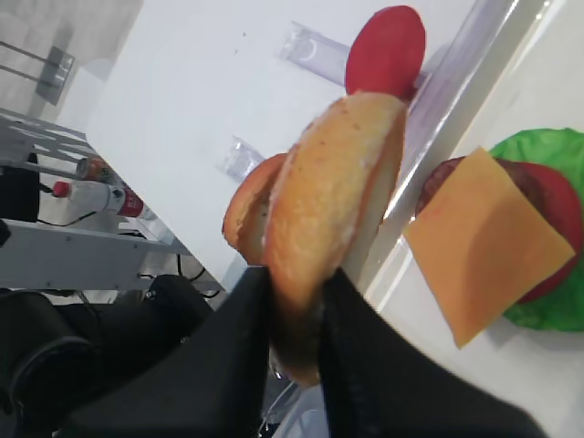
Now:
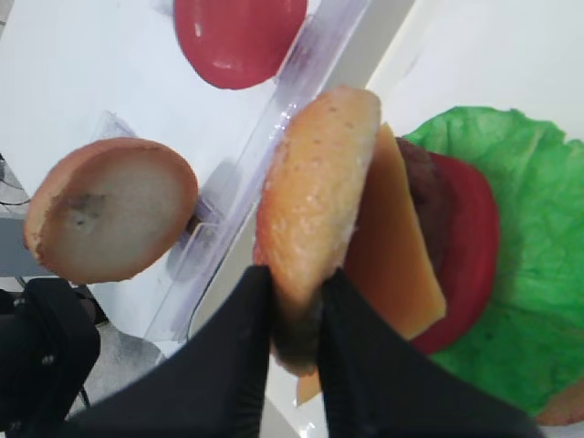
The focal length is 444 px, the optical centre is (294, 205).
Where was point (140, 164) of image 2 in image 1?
hidden
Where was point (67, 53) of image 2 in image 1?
[189, 89]
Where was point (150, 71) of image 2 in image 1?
[273, 104]
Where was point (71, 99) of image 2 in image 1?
[193, 126]
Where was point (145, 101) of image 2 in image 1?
[269, 128]
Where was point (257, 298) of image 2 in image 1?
on the gripper
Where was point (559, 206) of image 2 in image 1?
out of view
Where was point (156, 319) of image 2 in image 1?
hidden
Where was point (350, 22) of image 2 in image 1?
[468, 69]
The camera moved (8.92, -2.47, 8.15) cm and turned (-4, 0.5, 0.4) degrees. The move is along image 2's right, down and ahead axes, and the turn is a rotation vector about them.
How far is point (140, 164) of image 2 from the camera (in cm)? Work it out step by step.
In image 1: hidden, so can't triangulate
Estimated depth ≈ 24.8 cm
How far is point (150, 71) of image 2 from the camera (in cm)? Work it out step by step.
In image 1: (273, 104)
Lens distortion: small
Corrected for the turn = (273, 104) rotated by (4, -0.5, -0.4) degrees = (268, 71)
Shift in x = 268 - 150 = 118 px
Pixels from centre = 268 - 294 = -26 px
Depth = (focal length × move right - pixels from centre × move ahead) / shift = (444 × 8.92 - (-26) × 8.15) / 118 = (3960.48 - (-211.9)) / 118 = 4172.38 / 118 = 35.4 cm
